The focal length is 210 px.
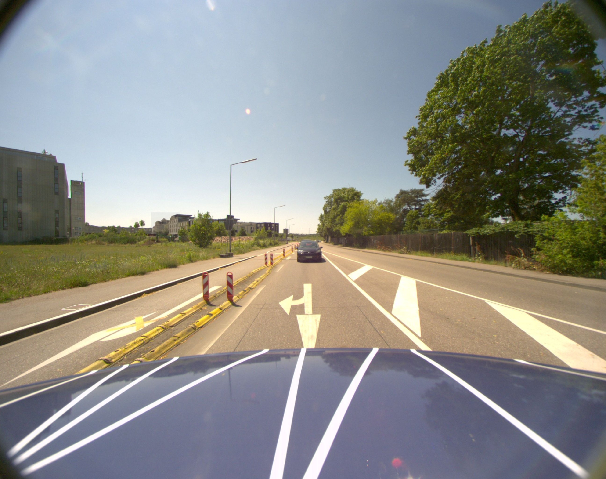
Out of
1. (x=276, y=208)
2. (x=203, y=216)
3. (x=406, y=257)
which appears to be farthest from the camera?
(x=276, y=208)

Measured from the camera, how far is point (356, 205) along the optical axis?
38.0m

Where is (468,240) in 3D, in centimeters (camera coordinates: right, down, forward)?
(1133, -9, 1470)

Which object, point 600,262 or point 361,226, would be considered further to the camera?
point 361,226

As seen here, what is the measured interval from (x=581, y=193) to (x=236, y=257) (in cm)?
2176

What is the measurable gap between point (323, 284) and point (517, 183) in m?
23.1

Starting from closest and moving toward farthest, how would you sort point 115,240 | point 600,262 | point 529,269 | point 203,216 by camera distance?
1. point 600,262
2. point 529,269
3. point 203,216
4. point 115,240

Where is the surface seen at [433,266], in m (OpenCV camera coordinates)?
(8.21, 1.60, 13.56)

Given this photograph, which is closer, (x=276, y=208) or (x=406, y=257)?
(x=406, y=257)

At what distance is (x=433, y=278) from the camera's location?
31.1 feet

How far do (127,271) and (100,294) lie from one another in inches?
103

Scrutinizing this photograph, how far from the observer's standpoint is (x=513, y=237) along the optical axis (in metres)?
11.8

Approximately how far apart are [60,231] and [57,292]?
84.7m

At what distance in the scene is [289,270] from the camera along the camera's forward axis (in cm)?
1134

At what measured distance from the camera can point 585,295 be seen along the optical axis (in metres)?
6.92

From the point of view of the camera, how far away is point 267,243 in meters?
39.4

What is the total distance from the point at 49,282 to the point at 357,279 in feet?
34.6

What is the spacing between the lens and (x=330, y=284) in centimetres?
794

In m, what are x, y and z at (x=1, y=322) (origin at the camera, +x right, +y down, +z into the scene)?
(-6.06, 1.60, 4.26)

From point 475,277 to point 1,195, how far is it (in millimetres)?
97270

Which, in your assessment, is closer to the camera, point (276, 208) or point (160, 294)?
point (160, 294)

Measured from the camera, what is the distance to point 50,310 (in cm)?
495

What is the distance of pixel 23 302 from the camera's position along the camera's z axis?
210 inches
